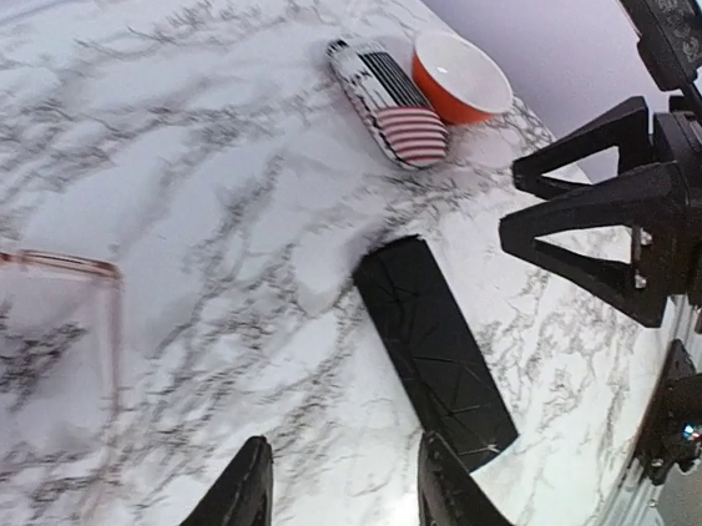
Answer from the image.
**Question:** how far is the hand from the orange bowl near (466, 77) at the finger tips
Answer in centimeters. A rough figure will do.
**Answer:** 43

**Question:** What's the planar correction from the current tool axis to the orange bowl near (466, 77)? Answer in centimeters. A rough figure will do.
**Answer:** right 14 / up 7

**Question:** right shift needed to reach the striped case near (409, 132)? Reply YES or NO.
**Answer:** YES.

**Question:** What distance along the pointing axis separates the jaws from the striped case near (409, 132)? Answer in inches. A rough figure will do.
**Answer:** 11

